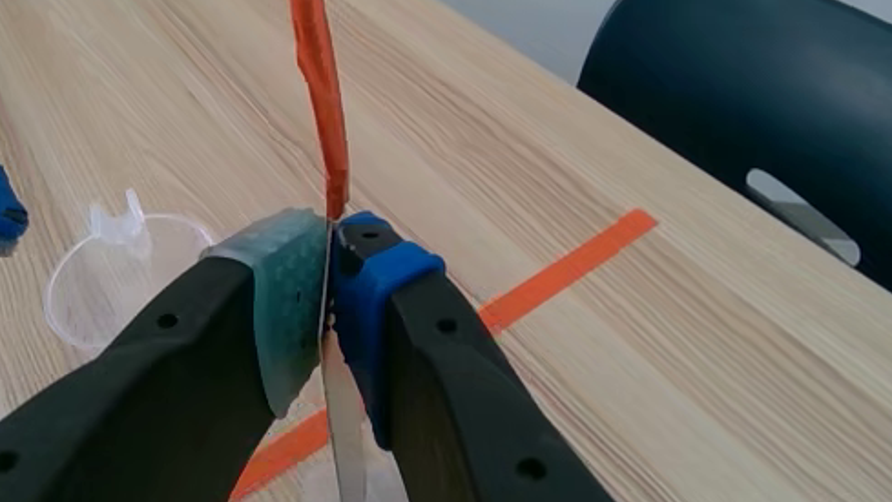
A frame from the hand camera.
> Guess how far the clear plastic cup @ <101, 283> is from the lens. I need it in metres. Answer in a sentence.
From the look of it, the clear plastic cup @ <101, 283> is 0.413 m from the camera.
